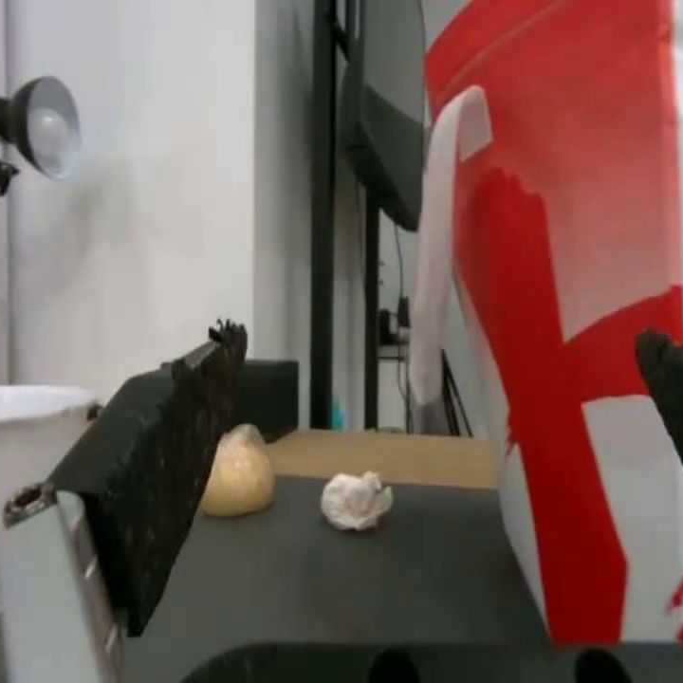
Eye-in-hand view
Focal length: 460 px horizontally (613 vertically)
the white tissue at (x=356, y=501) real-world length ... 7 centimetres.
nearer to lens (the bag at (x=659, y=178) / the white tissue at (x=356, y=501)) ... The bag.
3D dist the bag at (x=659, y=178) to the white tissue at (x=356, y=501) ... 33 centimetres.
